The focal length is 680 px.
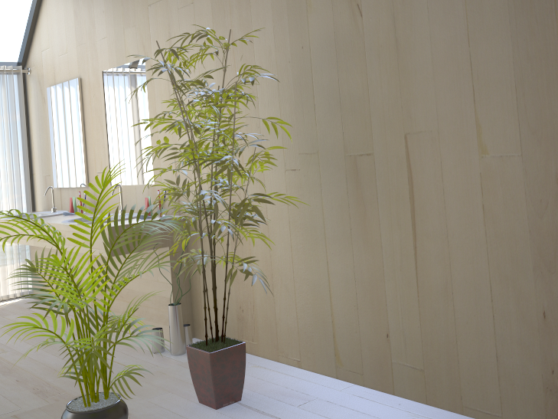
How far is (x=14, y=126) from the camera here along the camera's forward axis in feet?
20.0

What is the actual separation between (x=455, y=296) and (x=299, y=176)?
1.03 m

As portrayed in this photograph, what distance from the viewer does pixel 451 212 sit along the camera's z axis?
2782mm

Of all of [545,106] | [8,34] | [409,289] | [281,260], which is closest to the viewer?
[545,106]

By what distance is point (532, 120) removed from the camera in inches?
96.7

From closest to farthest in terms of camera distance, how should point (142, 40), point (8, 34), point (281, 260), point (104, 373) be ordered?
point (104, 373)
point (281, 260)
point (142, 40)
point (8, 34)

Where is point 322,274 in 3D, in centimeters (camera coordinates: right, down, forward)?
(22, 32, 343)

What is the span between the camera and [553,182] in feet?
7.97

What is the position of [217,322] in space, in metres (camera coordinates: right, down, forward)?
(-0.29, 0.52, 3.24)

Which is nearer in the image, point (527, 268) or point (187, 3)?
point (527, 268)

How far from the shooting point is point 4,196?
19.9ft

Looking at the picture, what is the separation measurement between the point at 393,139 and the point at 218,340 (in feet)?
4.10

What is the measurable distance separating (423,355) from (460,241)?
1.82 ft

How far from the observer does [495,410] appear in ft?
9.03

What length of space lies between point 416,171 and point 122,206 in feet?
8.02

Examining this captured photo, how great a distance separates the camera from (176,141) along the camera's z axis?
4342 mm

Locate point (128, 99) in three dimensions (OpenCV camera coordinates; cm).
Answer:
(-108, -78, 478)

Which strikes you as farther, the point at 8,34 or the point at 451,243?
the point at 8,34

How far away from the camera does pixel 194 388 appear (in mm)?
3267

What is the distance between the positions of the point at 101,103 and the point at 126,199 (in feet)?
2.57

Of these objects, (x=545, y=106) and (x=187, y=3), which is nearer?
(x=545, y=106)

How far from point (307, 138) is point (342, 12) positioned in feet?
2.14

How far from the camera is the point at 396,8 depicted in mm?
2861
